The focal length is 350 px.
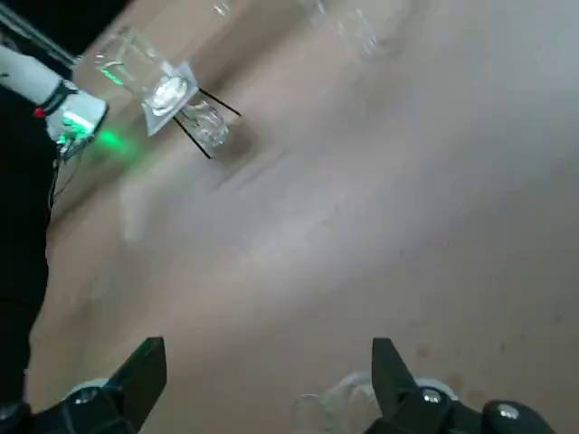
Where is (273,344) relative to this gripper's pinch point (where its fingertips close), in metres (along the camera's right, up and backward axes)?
(-0.015, -0.116, -0.320)

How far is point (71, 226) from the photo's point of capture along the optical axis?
3.110 feet

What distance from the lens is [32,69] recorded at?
0.984 meters

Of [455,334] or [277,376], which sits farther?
[277,376]

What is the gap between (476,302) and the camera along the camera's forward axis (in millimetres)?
368

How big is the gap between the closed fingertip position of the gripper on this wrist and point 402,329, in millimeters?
285

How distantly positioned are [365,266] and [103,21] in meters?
1.727

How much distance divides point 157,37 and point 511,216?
122.7 centimetres

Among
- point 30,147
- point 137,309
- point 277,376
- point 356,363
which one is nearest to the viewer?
point 356,363

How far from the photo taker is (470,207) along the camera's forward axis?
1.345ft

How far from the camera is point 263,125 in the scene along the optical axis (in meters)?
0.679

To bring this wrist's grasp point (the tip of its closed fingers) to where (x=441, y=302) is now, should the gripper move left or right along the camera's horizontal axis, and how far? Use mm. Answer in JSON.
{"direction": "right", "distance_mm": 176}

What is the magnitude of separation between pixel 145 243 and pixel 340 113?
47.2cm

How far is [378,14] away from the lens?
0.633 metres

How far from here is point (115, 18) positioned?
155.9cm

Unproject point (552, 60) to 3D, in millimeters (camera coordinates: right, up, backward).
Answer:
(323, 196, -429)

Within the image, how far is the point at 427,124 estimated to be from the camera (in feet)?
1.597

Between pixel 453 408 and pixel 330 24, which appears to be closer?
pixel 453 408

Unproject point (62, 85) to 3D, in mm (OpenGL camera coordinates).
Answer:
(-688, 402, -1048)

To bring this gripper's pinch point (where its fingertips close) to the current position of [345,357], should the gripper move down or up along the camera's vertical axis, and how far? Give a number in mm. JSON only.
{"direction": "down", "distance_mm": 112}

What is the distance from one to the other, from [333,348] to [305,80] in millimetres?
486

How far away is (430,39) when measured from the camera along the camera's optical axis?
54.6 centimetres

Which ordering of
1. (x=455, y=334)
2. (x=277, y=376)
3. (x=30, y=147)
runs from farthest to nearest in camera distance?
(x=30, y=147)
(x=277, y=376)
(x=455, y=334)

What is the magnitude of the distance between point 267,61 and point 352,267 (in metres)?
0.524

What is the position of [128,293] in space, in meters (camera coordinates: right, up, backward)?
(-0.320, -0.148, -0.689)

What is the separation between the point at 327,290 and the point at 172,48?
3.182ft

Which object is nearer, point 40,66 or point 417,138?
point 417,138
